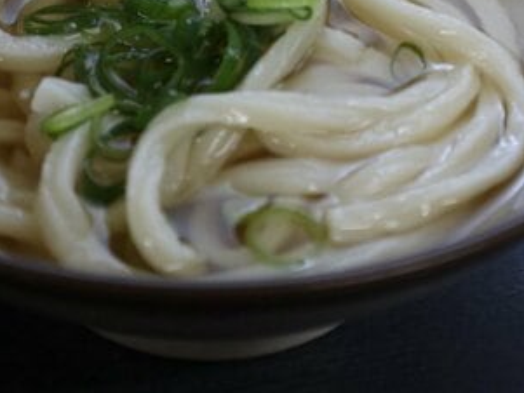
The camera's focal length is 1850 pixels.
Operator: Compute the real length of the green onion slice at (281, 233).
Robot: 16 millimeters
